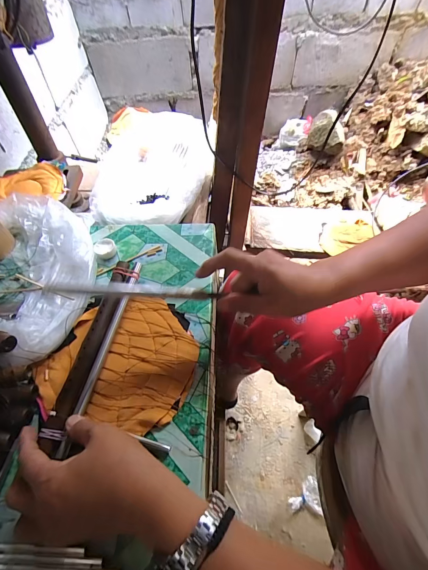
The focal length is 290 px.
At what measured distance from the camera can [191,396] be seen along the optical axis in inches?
12.35

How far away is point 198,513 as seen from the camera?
0.214 meters

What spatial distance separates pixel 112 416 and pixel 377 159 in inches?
53.50

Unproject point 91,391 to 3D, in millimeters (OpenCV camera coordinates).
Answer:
(-133, 115, 318)

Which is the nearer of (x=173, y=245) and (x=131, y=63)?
(x=173, y=245)

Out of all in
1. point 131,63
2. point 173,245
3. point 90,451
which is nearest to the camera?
point 90,451

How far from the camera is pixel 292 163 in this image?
1271 mm

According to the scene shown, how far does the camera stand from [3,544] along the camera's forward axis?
9.87 inches

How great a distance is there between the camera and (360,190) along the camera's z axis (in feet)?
3.902

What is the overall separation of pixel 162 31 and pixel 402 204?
1210 mm

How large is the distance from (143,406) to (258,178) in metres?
1.177

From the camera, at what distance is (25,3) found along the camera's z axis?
0.528m

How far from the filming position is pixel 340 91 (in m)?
1.335

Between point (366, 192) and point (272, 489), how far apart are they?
1113mm

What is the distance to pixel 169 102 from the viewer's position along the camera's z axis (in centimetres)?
135.4

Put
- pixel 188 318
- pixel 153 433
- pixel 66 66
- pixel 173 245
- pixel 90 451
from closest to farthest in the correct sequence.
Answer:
pixel 90 451
pixel 153 433
pixel 188 318
pixel 173 245
pixel 66 66

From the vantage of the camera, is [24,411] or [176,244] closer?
[24,411]

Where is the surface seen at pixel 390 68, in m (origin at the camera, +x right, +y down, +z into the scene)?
(0.750, -0.922, 1.244)

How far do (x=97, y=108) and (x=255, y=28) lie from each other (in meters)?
1.099

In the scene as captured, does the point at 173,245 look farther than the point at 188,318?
Yes

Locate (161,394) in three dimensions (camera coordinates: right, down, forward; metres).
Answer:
(-0.056, 0.117, 0.313)

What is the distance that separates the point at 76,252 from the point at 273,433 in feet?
2.364

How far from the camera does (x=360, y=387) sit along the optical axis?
14.68 inches
